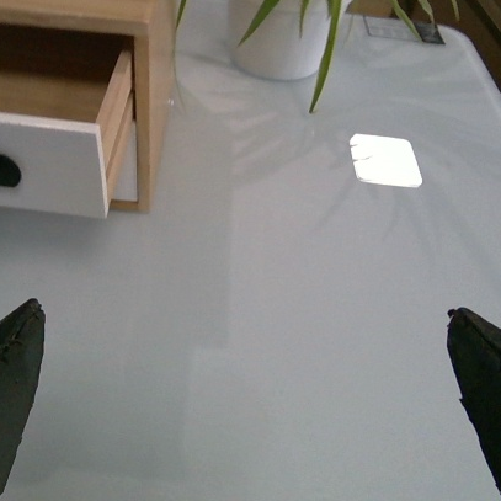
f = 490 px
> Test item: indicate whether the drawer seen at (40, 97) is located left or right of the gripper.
Left.
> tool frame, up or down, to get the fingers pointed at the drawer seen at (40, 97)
Down.
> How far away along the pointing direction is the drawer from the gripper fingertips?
About 0.323 m.
